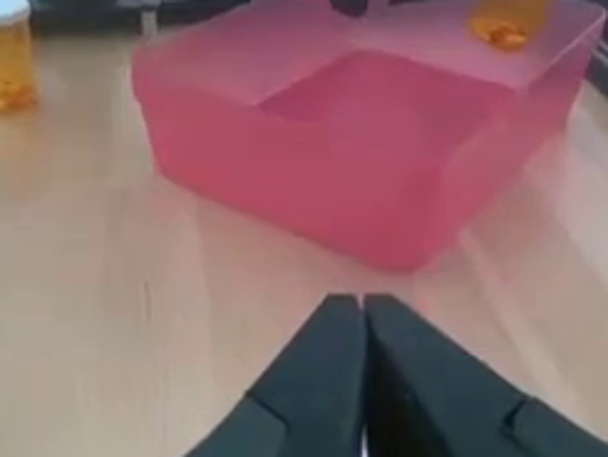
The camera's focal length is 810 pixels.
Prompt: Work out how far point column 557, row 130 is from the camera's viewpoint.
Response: Maybe 53.0 centimetres.

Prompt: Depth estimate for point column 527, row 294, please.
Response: The camera is 38.5 centimetres from point column 527, row 294.

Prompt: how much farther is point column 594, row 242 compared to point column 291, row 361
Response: About 34.0 centimetres.

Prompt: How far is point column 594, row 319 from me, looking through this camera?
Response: Close to 37.4 centimetres.

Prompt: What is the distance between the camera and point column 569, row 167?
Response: It's about 49.2 centimetres away.

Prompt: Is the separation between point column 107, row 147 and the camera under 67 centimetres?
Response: Yes.

